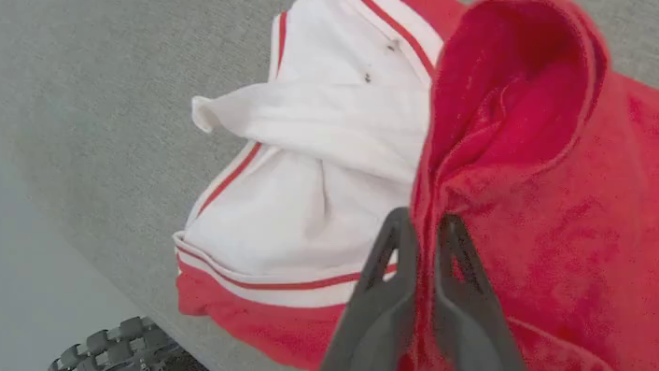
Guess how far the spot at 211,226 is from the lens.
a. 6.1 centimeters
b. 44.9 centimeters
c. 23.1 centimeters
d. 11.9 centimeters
c

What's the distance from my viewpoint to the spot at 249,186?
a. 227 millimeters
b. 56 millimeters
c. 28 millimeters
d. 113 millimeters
a

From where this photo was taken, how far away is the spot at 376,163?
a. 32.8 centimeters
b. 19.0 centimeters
b

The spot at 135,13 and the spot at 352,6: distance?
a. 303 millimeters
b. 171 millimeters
b

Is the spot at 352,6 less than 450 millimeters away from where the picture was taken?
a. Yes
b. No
a

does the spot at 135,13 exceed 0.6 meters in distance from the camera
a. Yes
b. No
b

